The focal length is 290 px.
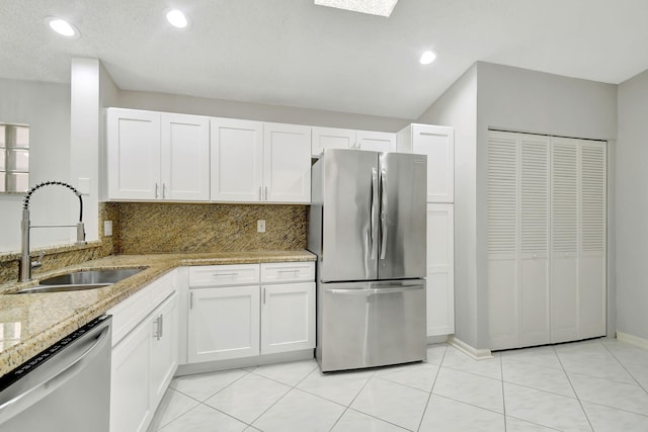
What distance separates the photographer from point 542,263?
2865mm

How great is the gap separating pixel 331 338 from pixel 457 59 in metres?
2.68

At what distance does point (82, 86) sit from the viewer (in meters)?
2.33

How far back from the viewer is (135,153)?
8.16ft

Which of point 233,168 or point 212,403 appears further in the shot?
point 233,168

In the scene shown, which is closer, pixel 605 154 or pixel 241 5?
pixel 241 5

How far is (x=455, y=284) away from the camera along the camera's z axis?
9.43ft

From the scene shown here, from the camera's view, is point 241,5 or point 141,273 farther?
point 241,5

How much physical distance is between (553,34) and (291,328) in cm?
328

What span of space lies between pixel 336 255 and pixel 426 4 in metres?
1.98

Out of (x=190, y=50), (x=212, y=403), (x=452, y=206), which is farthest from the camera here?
(x=452, y=206)

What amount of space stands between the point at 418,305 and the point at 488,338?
0.80 m

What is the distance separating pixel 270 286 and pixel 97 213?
154cm

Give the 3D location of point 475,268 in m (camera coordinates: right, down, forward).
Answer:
(1.37, 0.48, 2.62)

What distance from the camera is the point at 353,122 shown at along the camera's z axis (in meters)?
3.36

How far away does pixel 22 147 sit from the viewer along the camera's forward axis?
2.38 m

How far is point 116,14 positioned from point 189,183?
50.5 inches

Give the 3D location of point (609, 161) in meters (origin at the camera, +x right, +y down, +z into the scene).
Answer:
(3.01, -0.58, 3.06)

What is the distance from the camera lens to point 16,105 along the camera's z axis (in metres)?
2.41

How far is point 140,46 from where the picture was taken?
2285 millimetres

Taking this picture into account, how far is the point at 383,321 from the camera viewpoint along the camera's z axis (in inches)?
95.3

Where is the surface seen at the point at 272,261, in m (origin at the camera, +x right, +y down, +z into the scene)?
(-0.43, 0.39, 2.46)

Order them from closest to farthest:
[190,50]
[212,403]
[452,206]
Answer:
[212,403]
[190,50]
[452,206]
